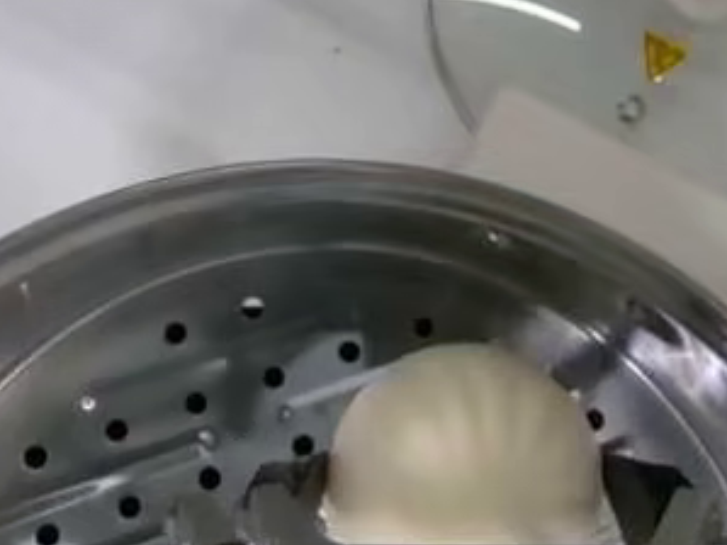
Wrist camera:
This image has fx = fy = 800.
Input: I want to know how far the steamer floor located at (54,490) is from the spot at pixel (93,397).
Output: It's about 2.9 centimetres.
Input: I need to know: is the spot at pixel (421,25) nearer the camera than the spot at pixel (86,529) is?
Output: No
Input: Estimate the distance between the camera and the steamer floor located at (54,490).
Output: The camera is 24.3 centimetres from the steamer floor located at (54,490).
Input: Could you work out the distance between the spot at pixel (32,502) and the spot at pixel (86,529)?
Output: It's about 1.8 centimetres.
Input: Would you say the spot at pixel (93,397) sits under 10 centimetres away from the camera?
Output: No
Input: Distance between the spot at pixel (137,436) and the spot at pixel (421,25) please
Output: It's about 27.5 centimetres.
